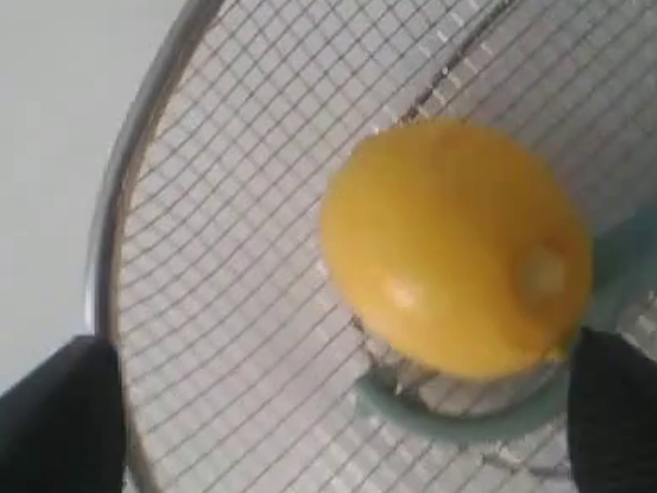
Checking: how far is pixel (x=607, y=438) from my camera right now? 10.7 centimeters.
From where this photo was taken, how far away is pixel (x=200, y=228)? 22.1 centimeters.
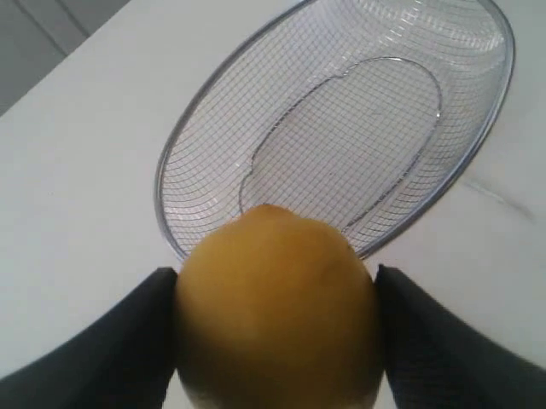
Checking: how far is pixel (x=316, y=368) from my camera right now? 9.5 centimeters.
From where this photo was taken, how far away is pixel (x=134, y=312)? 9.1 centimeters.
